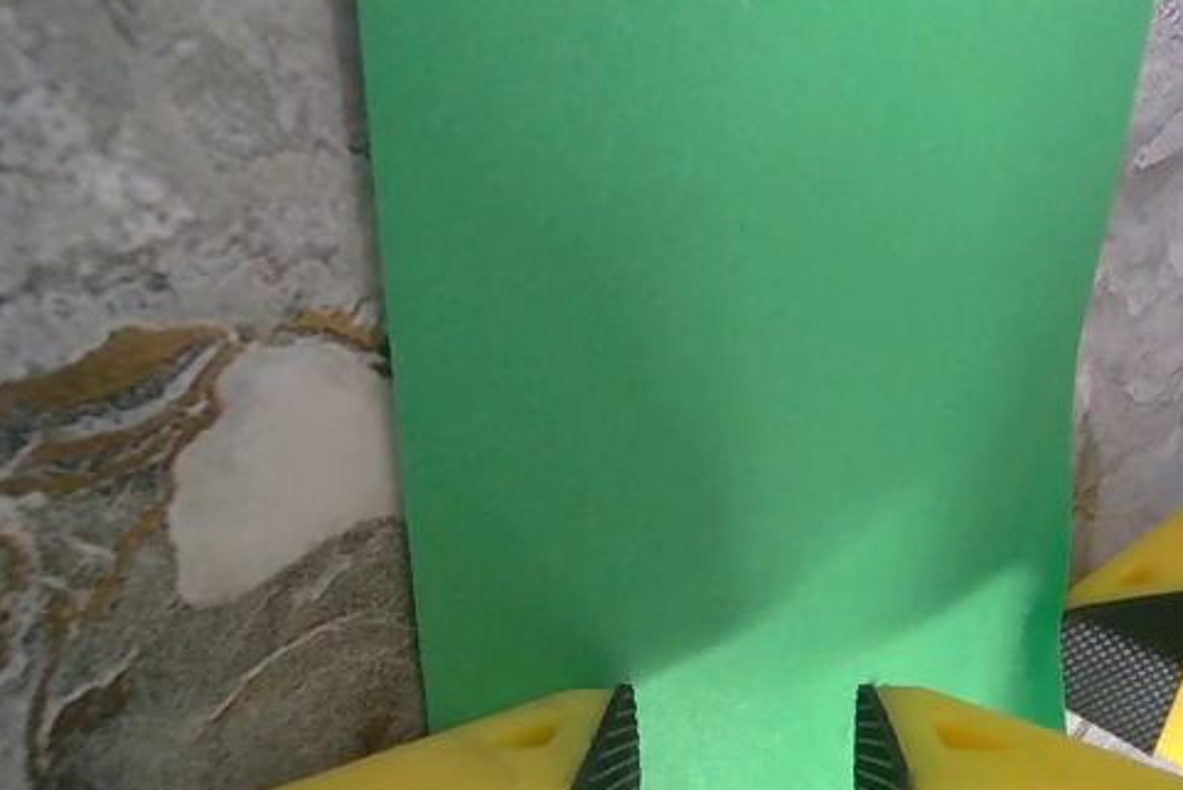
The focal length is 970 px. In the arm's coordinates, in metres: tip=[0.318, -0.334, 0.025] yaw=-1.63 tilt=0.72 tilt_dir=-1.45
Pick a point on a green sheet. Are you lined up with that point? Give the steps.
Green sheet: at (751, 104)
Where the gripper would land if lowered straight down: (688, 693)
Error right in the picture ≈ 0.007 m
Error up in the picture ≈ 0.058 m
Picture right, in the arm's axes = (cos(yaw), sin(yaw)) = (cos(-1.63), sin(-1.63)) = (-0.059, -0.998)
Picture up, in the arm's axes = (-sin(yaw), cos(yaw)) = (0.998, -0.059)
Move = error right × picture right + error up × picture up = 0.007 × (-0.059, -0.998) + 0.058 × (0.998, -0.059) = (0.057, -0.010) m
Target = tip + move = (0.318, -0.334) + (0.057, -0.010) = (0.375, -0.344) m
Distance to move = √(0.057² + (-0.010)²) = 0.058 m
Lined up (within 0.02 m)? 0.058 ≥ 0.02, so no
